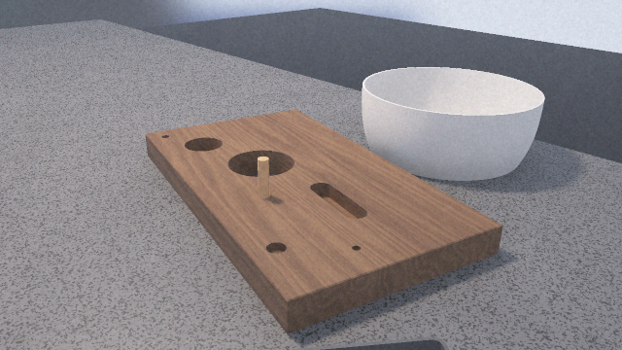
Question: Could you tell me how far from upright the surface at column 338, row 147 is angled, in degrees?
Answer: 90 degrees

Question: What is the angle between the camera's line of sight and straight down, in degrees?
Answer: 65 degrees

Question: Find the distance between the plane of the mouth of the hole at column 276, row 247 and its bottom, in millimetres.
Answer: 4 mm

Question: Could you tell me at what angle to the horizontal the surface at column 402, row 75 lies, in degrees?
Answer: 89 degrees

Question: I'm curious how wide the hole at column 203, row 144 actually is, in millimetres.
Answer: 25 mm

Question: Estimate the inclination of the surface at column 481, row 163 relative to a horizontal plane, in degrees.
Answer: 76 degrees

